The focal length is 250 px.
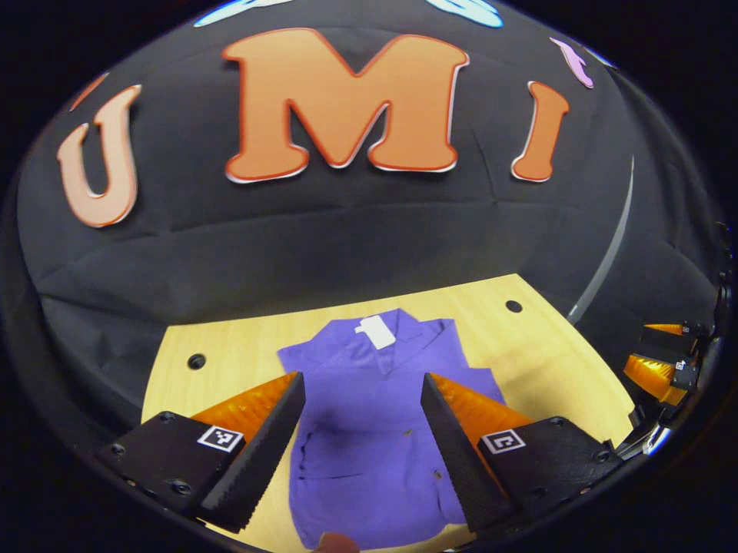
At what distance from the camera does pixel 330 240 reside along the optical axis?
0.459 meters

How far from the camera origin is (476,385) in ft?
1.357

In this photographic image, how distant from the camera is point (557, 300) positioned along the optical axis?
0.731 m

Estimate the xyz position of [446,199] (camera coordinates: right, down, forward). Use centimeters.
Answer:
(15.1, -17.2, 44.2)

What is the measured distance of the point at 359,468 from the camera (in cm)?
27.0

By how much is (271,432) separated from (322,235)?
1.323 ft

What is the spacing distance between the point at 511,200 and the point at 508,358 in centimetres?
40.6

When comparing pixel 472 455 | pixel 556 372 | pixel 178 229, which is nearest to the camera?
pixel 472 455

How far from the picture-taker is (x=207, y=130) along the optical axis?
9.37 inches

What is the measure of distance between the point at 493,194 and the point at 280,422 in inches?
21.61

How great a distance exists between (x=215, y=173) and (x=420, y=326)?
55.3 centimetres

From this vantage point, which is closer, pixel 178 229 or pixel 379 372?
pixel 178 229

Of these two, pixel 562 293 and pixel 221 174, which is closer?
pixel 221 174

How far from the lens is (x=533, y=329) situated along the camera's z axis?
1.780 feet

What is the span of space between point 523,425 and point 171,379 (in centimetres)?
63.1

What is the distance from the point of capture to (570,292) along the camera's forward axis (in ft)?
2.269

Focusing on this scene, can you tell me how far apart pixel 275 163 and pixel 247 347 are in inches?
17.57

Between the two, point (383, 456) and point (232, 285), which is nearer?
point (383, 456)

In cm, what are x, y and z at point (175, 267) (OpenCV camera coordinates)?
(-40.6, -2.6, 40.0)

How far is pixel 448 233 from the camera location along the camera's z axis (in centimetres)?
51.7

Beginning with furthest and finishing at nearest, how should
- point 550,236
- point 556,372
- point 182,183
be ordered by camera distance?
point 550,236 > point 556,372 > point 182,183

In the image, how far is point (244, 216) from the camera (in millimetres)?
372

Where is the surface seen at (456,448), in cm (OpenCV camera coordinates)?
(3.7, 8.0, 7.3)
